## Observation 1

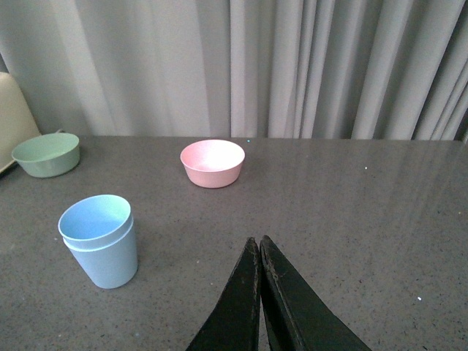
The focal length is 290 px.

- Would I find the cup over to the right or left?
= left
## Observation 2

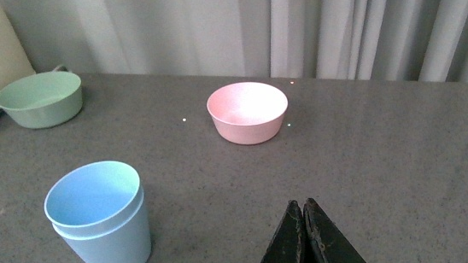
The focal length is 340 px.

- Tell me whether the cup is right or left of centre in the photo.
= left
